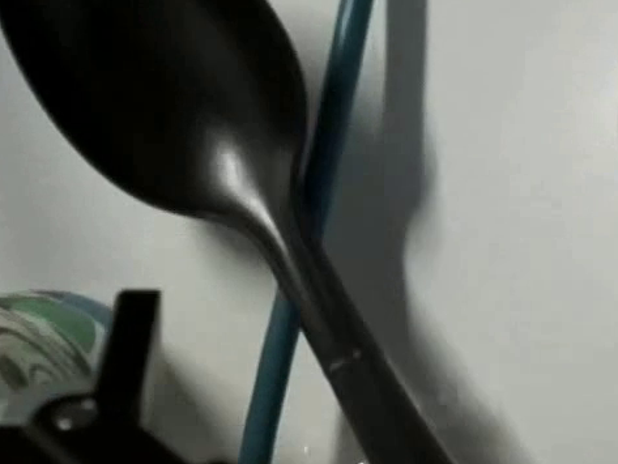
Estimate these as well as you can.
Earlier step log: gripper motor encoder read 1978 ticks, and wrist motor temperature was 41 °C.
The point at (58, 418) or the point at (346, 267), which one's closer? the point at (58, 418)
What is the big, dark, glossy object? It is a black spoon.
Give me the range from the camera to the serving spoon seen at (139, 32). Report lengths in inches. 9.2in
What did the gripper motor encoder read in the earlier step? It read 1978 ticks.
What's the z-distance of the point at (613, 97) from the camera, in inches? 9.9in
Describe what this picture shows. A close-up from a gripper camera shows a large black spoon lying across a thin blue-green rod over a pale surface, with a patterned object and a black gripper part at the lower left.
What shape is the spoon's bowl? A rounded oval
